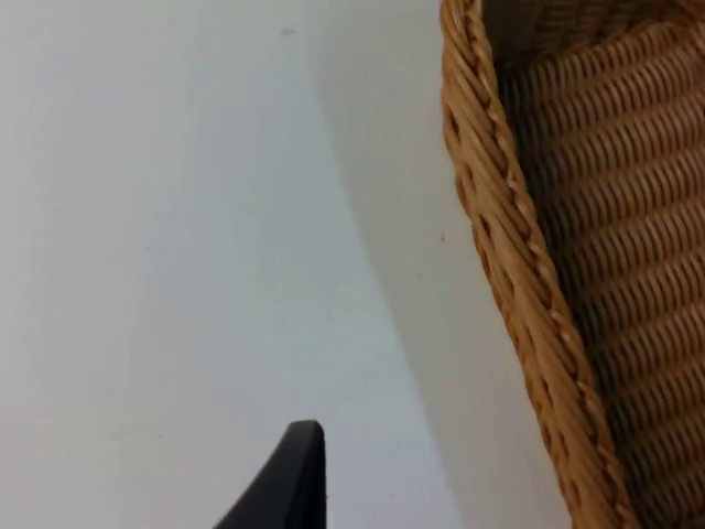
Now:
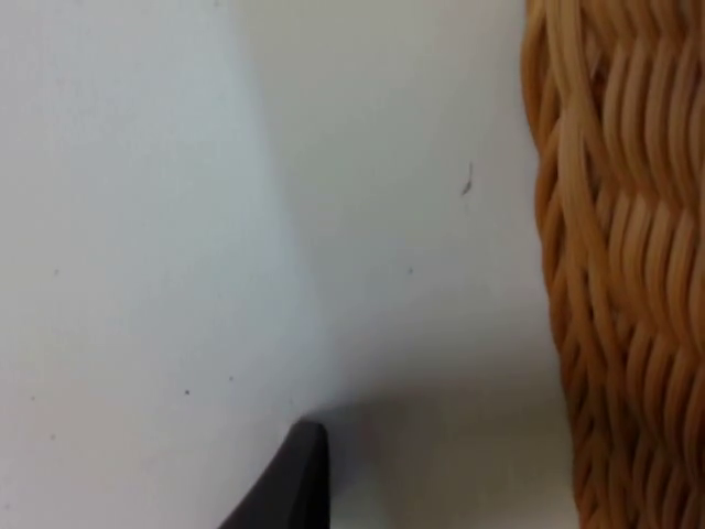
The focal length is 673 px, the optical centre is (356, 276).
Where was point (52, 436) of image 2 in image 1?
[281, 320]
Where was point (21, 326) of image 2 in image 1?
[273, 278]
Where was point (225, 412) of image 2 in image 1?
[342, 320]
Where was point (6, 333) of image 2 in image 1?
[268, 279]
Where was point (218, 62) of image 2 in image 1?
[336, 191]
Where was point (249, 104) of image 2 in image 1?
[347, 204]
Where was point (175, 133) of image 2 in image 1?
[322, 215]
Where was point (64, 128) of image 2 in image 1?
[288, 213]
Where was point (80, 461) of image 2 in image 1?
[290, 331]
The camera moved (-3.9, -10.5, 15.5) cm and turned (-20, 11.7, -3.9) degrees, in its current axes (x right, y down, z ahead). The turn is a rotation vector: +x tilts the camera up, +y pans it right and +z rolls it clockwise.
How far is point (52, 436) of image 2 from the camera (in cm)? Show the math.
In image 1: (281, 320)
Lens distortion: small
Without the rotation = (281, 320) rotated by (20, -11.7, 3.9) degrees = (134, 65)
Shift in y = 65 - 436 = -371 px
Pixels from centre = 65 - 276 = -211 px
Depth = (focal length * move down - pixels from centre * move ahead) / shift = (673 * (-10.5) - (-211) * 15.5) / (-371) = (-7066.5 - (-3270.5)) / (-371) = -3796 / (-371) = 10.2 cm
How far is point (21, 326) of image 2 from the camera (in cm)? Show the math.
In image 1: (273, 278)
Lens distortion: small
Without the rotation = (273, 278) rotated by (20, -11.7, 3.9) degrees = (125, 15)
Shift in y = 15 - 326 = -311 px
Pixels from centre = 15 - 276 = -261 px
Depth = (focal length * move down - pixels from centre * move ahead) / shift = (673 * (-10.5) - (-261) * 15.5) / (-311) = (-7066.5 - (-4045.5)) / (-311) = -3021 / (-311) = 9.7 cm
